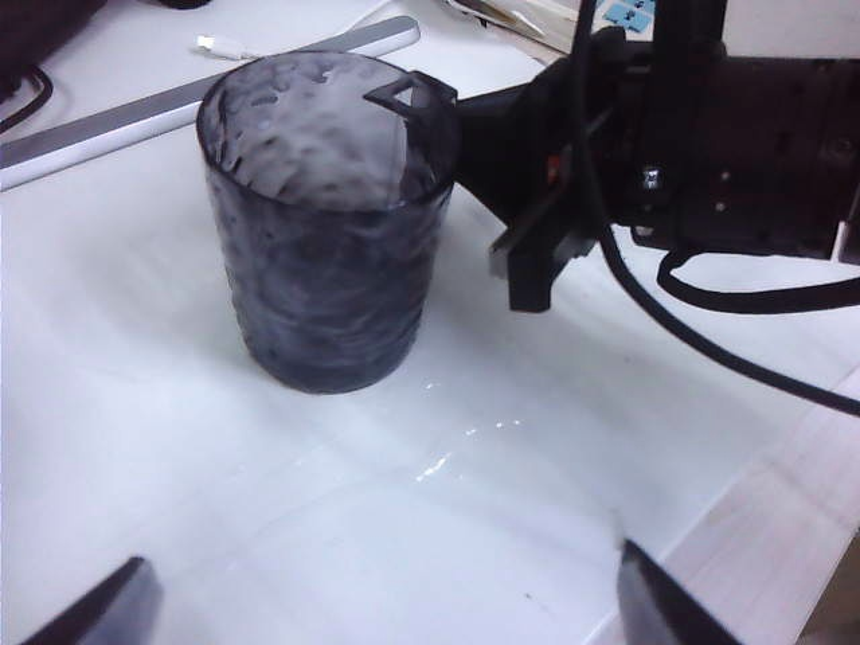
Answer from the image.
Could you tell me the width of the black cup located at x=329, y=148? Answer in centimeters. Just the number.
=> 6.6
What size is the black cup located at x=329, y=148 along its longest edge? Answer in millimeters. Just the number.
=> 119
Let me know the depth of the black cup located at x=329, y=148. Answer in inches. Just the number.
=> 8.6
